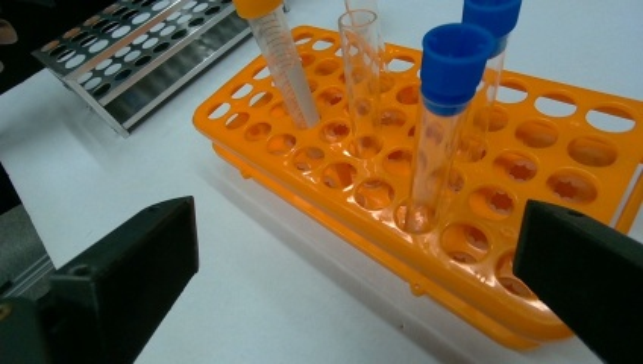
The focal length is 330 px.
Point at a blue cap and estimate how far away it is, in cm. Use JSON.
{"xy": [458, 44], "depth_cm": 8.6}
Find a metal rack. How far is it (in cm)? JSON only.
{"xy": [128, 56], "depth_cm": 32.7}
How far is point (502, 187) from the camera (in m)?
0.143
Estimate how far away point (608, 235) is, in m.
0.068
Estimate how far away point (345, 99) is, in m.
0.202
